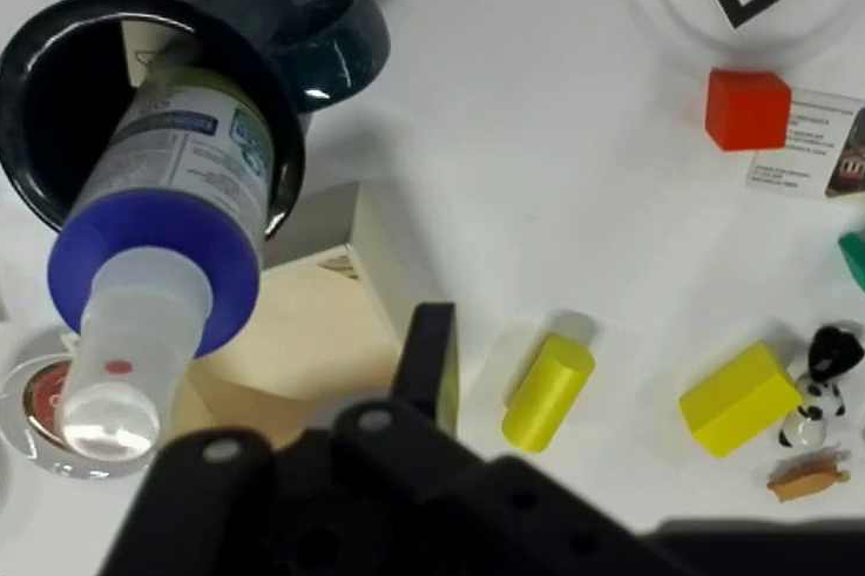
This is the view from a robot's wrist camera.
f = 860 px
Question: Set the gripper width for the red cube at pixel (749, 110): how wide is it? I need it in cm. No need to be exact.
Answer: 4

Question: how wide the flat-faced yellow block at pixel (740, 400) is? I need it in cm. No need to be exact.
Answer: 4

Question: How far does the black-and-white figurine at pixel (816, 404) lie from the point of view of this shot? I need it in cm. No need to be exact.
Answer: 49

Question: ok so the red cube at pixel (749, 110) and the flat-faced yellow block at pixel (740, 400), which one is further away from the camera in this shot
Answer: flat-faced yellow block

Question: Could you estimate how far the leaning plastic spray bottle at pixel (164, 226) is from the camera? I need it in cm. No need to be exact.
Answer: 22

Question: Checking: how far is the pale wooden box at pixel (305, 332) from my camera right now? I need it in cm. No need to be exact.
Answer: 45

